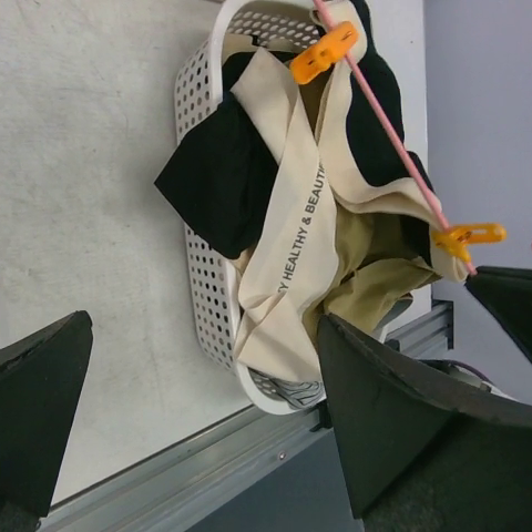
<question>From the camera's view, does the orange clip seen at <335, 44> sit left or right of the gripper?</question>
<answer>Right.</answer>
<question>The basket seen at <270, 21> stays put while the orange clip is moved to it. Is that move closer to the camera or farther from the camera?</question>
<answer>Farther.</answer>
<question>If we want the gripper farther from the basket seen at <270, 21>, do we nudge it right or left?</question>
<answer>Left.</answer>
